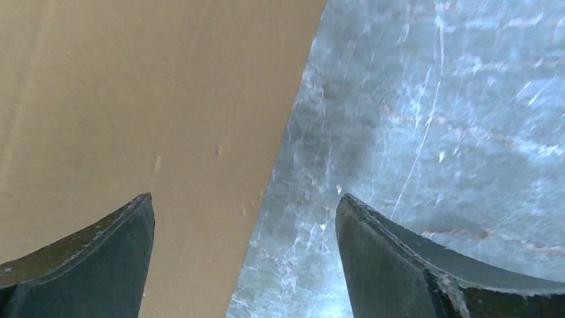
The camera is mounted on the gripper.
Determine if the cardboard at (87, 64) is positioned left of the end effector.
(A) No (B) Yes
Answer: B
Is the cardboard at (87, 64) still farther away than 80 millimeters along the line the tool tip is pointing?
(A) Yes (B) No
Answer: B
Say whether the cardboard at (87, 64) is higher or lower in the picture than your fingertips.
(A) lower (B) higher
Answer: B
